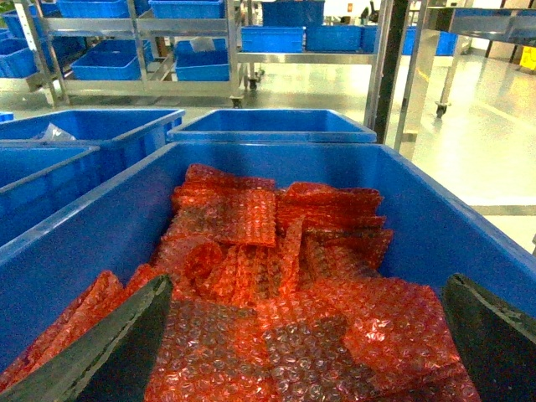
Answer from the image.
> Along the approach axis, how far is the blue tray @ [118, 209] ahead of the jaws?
225 millimeters.
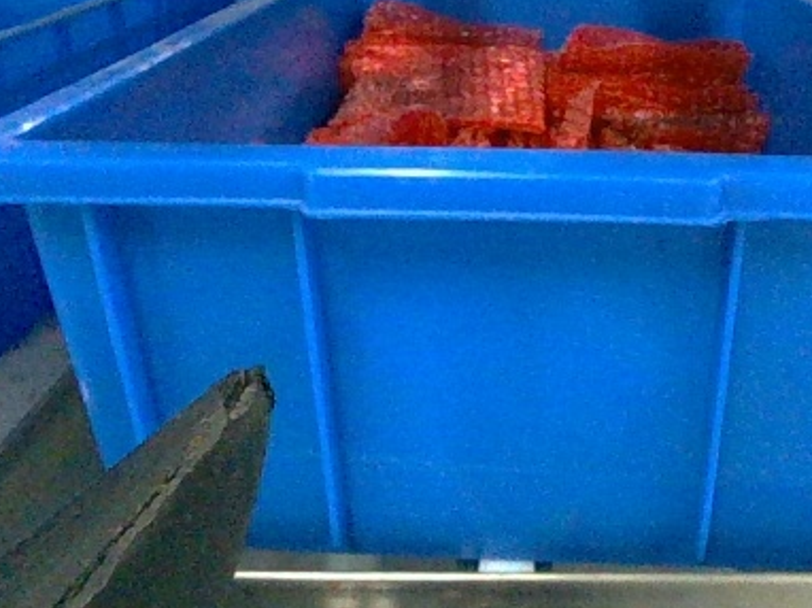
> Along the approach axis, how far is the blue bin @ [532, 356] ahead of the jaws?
139 millimeters.
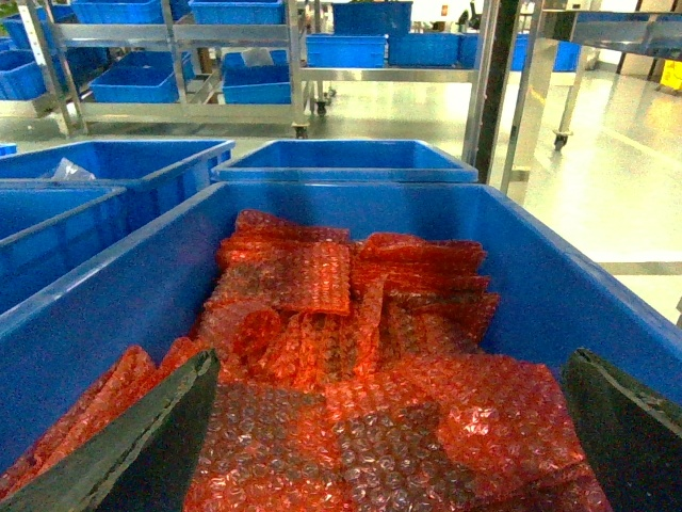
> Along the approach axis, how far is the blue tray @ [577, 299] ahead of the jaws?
172 millimeters.
